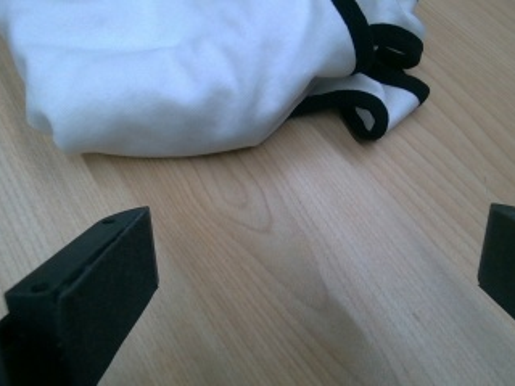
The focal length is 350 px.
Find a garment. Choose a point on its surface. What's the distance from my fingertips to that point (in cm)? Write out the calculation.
Where the fingertips would meet: at (311, 213), depth ~ 11.2 cm
Garment: at (185, 73), depth ~ 12.5 cm
Ahead = object depth - fingertip depth = 12.5 - 11.2 = 1.3 cm
Right of the fingertips ~ -4.4 cm
Down from the fingertips ~ -5.0 cm
Distance = sqrt(ahead**2 + right**2 + down**2) = sqrt(1.3**2 + (-4.4)**2 + (-5.0)**2) = 6.8 cm
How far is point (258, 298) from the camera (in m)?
0.127
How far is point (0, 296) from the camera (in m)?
0.113
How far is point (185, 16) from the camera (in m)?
0.138
